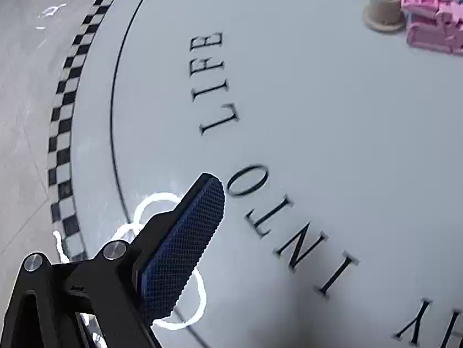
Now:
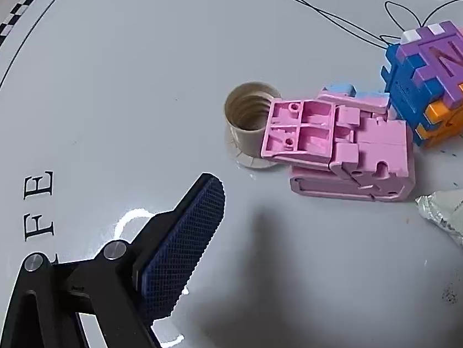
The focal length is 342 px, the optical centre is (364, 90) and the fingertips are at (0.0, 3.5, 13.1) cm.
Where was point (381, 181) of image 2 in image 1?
[459, 32]
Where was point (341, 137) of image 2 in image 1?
[441, 3]
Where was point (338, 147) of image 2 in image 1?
[440, 6]
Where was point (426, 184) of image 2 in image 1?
out of view
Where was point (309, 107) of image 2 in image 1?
out of view
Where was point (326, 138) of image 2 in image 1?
[434, 2]
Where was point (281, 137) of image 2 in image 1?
out of view
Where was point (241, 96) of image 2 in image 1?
out of view
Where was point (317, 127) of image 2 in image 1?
out of view
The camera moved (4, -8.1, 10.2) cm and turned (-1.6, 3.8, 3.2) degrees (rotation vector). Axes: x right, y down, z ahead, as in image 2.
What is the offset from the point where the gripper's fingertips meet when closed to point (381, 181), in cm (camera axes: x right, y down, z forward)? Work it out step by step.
Match in image 1: (459, 32)
Lens distortion: small
Corrected for the turn = (459, 32) rotated by (1.6, -3.8, -3.2) degrees = (432, 19)
Disparity in y = 19 - 181 = -162 px
Pixels from centre = 19 - 90 = -71 px
Depth = (focal length × move down - pixels from centre × move ahead) / disparity = (342 × (-8.1) - (-71) × 10.2) / (-162) = (-2770.2 - (-724.2)) / (-162) = -2046 / (-162) = 12.6 cm
Right of the camera = (x - centre x) × depth / focal length = (381 - 364) × 12.6 / 342 = 0.6 cm
Down from the camera = (y - centre y) × depth / focal length = (181 - 90) × 12.6 / 342 = 3.4 cm
Offset = (right, down, depth) - fingertips = (0.6, 3.4, 12.6) - (0.0, 3.5, 13.1) = (0.6, -0.1, -0.5) cm
Between the fingers? yes
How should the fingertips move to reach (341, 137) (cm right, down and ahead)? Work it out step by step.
Match in image 1: (441, 3)
Lens distortion: small
Corrected for the turn = (441, 3) rotated by (1.6, -3.8, -3.2) degrees = (413, -10)
Disparity in y = -10 - 137 = -147 px
Pixels from centre = -10 - 90 = -100 px
Depth = (focal length × move down - pixels from centre × move ahead) / disparity = (342 × (-8.1) - (-100) × 10.2) / (-147) = (-2770.2 - (-1020)) / (-147) = -1750.2 / (-147) = 11.9 cm
Right of the camera = (x - centre x) × depth / focal length = (341 - 364) × 11.9 / 342 = -0.8 cm
Down from the camera = (y - centre y) × depth / focal length = (137 - 90) × 11.9 / 342 = 1.6 cm
Offset = (right, down, depth) - fingertips = (-0.8, 1.6, 11.9) - (0.0, 3.5, 13.1) = (-0.8, -1.9, -1.2) cm
Between the fingers? no
